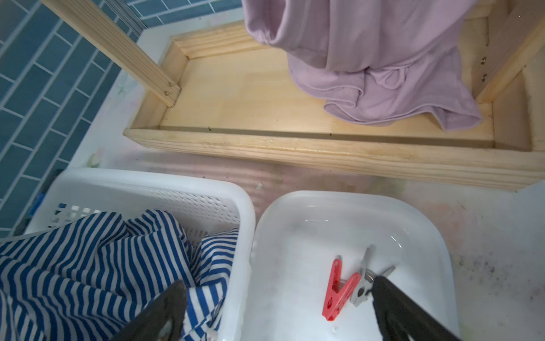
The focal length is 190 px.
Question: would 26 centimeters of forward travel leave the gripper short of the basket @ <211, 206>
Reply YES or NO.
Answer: NO

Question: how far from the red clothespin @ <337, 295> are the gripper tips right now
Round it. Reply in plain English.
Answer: Measured at the fingertips, my distance to the red clothespin @ <337, 295> is 14 centimeters.

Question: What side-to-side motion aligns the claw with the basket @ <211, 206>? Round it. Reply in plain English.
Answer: Measured left/right from the fingertips, the basket @ <211, 206> sits 8 centimeters left.

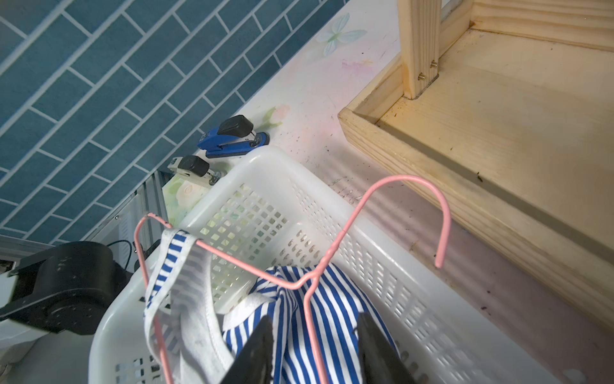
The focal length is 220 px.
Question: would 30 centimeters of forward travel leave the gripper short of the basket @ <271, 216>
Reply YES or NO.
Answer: NO

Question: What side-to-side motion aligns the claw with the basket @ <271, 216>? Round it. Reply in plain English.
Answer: Measured left/right from the fingertips, the basket @ <271, 216> sits 5 centimeters left.

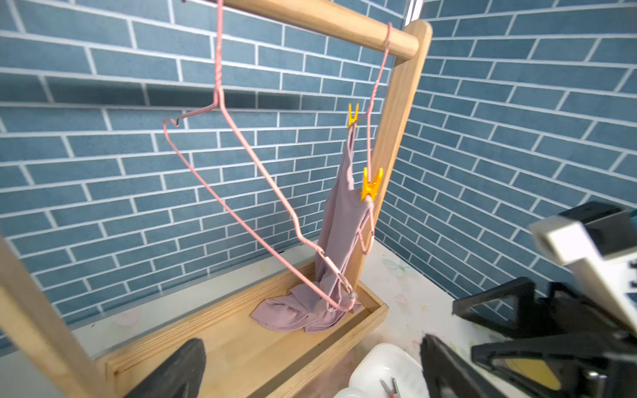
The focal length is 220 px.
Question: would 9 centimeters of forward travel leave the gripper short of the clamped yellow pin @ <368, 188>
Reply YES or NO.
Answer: YES

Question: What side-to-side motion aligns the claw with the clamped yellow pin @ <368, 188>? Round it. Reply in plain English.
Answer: Measured left/right from the fingertips, the clamped yellow pin @ <368, 188> sits 7 centimeters right.

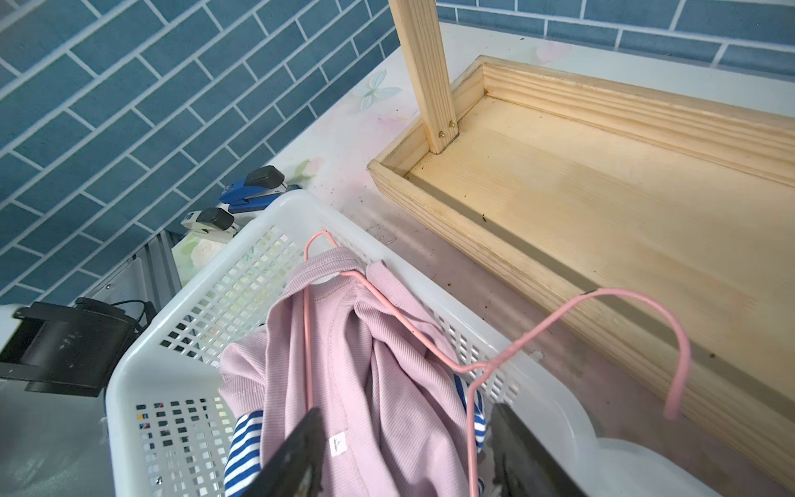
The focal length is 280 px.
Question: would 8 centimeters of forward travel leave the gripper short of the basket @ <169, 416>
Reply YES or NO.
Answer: YES

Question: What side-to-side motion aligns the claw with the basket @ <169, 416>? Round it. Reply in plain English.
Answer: Measured left/right from the fingertips, the basket @ <169, 416> sits 22 centimeters left.

